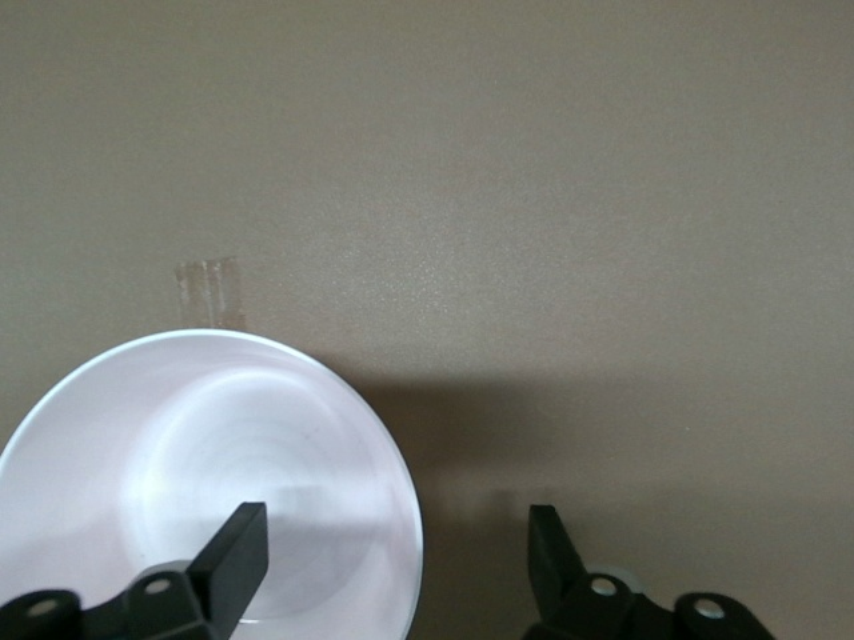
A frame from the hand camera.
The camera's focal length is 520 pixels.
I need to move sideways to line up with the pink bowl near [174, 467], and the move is 80 millimeters left.
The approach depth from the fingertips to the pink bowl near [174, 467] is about 17 millimeters.
